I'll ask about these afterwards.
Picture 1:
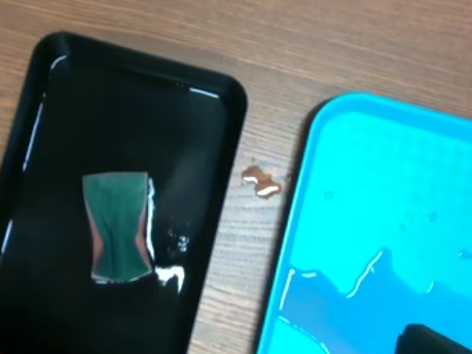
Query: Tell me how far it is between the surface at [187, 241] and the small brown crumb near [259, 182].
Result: 3.4 inches
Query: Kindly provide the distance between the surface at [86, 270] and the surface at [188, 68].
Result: 8.1 inches
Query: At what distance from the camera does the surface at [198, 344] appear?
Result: 16.0 inches
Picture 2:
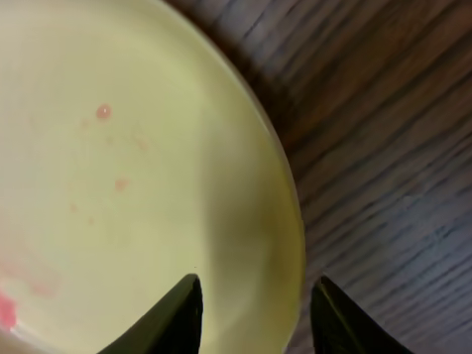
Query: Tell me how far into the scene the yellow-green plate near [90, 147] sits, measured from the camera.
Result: 4.9 inches
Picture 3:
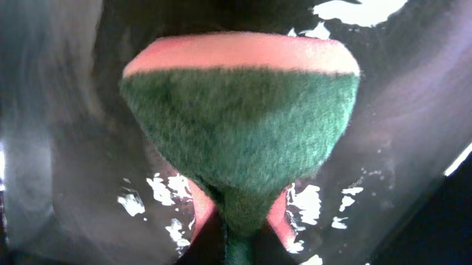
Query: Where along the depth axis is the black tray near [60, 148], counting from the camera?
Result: 3.8 inches
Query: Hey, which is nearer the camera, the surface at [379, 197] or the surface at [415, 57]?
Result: the surface at [415, 57]
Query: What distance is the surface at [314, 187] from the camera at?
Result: 3.8 inches
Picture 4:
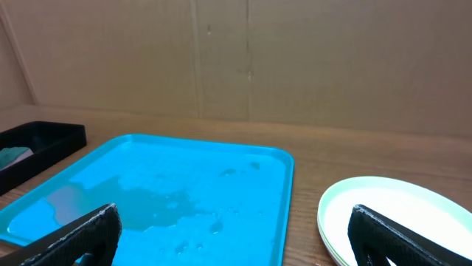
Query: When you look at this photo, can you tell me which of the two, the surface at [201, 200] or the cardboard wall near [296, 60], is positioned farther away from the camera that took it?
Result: the cardboard wall near [296, 60]
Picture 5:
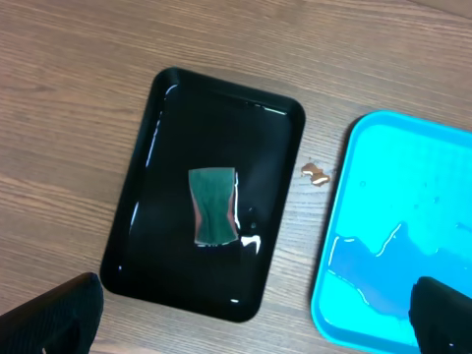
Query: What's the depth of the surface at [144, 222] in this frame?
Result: 16.2 inches
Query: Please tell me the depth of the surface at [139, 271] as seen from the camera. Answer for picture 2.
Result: 5.4 inches
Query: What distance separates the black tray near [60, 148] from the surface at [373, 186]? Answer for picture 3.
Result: 5.0 inches
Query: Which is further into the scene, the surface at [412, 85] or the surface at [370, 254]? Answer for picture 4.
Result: the surface at [412, 85]
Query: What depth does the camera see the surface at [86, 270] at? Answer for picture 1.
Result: 15.3 inches
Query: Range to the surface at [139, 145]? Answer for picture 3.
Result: 3.7 inches
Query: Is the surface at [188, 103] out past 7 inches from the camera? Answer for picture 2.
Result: no
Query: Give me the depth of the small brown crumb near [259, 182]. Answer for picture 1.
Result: 16.9 inches
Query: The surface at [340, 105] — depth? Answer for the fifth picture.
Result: 16.7 inches
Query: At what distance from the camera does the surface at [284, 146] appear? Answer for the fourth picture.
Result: 20.5 inches
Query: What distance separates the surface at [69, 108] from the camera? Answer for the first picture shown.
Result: 15.7 inches
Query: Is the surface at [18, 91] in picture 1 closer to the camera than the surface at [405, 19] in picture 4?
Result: yes
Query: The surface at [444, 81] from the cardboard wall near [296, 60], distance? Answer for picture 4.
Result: 12.2 inches
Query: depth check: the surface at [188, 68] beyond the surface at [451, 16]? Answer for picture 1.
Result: no
